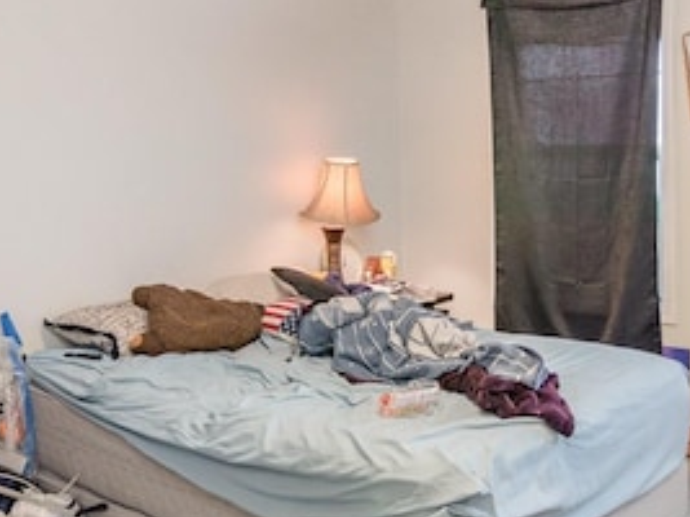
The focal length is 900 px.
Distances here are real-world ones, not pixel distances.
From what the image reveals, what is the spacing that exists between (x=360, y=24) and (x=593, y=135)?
1427 mm

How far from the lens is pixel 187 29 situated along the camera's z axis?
4.06 metres

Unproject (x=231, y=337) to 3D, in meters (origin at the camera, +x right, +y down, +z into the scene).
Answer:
(-0.43, 0.30, 3.59)

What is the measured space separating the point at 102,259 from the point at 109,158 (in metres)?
0.42

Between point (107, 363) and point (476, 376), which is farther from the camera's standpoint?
point (107, 363)

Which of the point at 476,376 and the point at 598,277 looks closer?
the point at 476,376

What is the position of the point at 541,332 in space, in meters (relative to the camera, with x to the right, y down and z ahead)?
(1.02, 0.38, 4.64)

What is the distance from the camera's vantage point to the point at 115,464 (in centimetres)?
306

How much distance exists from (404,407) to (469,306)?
237 cm

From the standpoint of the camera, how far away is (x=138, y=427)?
2910mm

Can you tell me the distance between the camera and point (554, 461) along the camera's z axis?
8.01 feet

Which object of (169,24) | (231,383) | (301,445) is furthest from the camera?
(169,24)

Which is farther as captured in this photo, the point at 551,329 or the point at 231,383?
the point at 551,329

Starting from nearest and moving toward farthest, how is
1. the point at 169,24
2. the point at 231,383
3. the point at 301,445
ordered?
the point at 301,445 < the point at 231,383 < the point at 169,24

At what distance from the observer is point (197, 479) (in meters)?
2.71

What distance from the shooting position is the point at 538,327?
183 inches

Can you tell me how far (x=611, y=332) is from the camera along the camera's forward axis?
14.2 ft

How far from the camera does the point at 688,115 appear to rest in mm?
4114

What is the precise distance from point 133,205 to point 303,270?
105cm

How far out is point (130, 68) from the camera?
3.87 m

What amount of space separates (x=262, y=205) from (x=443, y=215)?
3.74 ft

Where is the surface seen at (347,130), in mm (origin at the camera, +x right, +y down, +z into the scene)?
(21, -692, 4856)

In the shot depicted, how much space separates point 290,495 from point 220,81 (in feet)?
7.66
